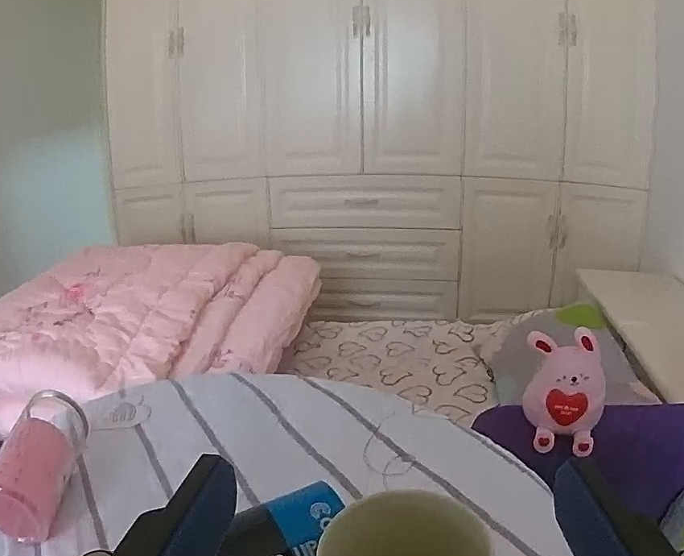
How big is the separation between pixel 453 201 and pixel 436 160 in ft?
0.586

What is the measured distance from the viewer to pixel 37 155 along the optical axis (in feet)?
9.259

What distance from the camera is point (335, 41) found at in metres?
1.828

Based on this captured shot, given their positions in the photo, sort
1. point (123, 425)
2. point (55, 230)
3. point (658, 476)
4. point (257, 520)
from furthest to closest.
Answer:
1. point (55, 230)
2. point (658, 476)
3. point (123, 425)
4. point (257, 520)

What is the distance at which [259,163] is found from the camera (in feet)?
6.675

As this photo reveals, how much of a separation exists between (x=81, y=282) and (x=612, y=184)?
1972 mm

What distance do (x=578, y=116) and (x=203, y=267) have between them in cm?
149.7

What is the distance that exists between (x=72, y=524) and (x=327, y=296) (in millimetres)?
1824

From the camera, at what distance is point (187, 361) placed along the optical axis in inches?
40.52

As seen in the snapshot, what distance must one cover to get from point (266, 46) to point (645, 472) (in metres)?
1.944

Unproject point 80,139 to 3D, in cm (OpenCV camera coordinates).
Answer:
(-192.1, -104.4, 318.0)

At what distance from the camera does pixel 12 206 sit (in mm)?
2659

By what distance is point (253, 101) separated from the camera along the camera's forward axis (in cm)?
196.0

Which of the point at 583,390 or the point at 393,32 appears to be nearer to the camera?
the point at 583,390

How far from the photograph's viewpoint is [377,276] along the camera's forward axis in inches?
81.78

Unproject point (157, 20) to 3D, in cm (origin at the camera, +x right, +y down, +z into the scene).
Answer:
(-83.8, -115.7, 189.6)

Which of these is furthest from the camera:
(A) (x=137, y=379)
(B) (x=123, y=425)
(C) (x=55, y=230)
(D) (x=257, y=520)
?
(C) (x=55, y=230)

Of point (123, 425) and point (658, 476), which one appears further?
point (658, 476)

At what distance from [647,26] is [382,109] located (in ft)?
3.804

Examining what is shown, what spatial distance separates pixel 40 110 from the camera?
2790 mm

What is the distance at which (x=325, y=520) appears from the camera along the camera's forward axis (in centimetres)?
26.3

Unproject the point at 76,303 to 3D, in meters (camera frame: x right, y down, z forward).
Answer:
(-0.749, 0.052, 1.252)

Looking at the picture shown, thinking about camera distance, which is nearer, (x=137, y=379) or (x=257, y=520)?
(x=257, y=520)
